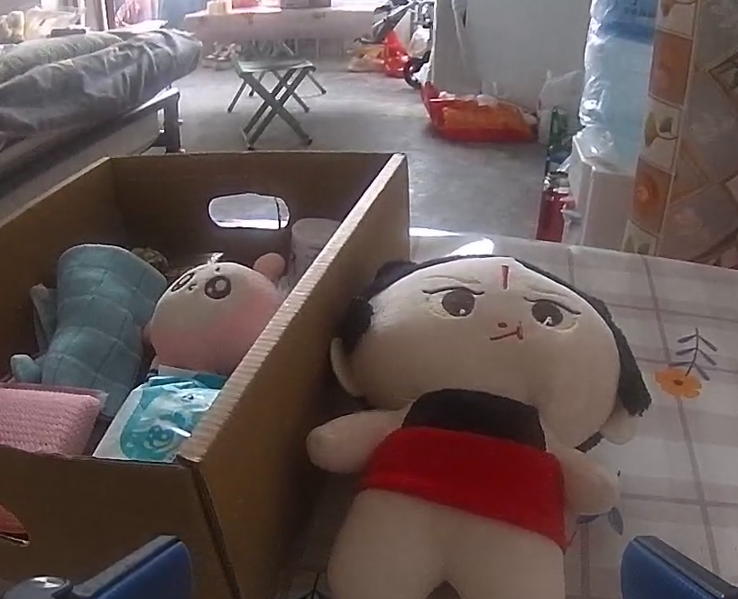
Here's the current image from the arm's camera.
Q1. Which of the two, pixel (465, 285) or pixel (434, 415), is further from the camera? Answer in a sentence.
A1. That would be pixel (465, 285).

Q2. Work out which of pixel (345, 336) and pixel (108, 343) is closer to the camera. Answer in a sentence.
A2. I'd say pixel (345, 336).

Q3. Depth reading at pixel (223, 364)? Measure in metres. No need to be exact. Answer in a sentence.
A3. It's 0.41 m away.

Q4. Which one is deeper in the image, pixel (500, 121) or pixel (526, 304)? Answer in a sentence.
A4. Pixel (500, 121) is the more distant one.

